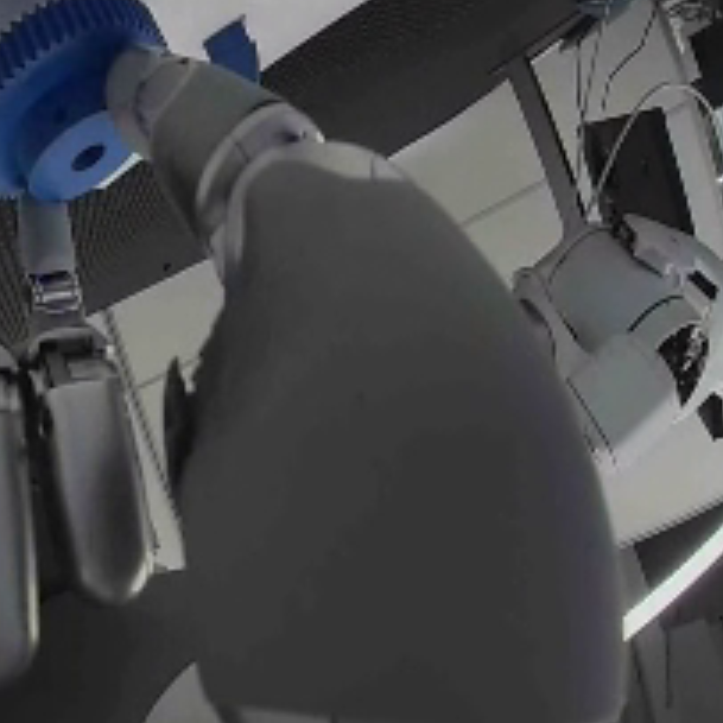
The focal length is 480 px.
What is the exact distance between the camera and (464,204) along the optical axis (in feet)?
4.857

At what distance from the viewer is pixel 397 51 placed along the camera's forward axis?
0.362 m

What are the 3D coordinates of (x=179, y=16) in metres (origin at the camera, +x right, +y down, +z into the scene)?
(-0.059, -0.100, 0.146)

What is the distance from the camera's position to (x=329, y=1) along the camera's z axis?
0.204m

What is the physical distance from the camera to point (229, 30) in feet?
0.565

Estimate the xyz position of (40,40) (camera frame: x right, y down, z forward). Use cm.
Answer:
(-6.9, -6.0, 8.2)

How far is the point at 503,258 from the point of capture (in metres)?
1.486

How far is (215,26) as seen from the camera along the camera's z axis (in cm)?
16.8

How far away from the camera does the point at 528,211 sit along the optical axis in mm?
1431

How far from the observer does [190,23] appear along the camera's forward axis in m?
0.155

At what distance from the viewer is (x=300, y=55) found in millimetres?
257
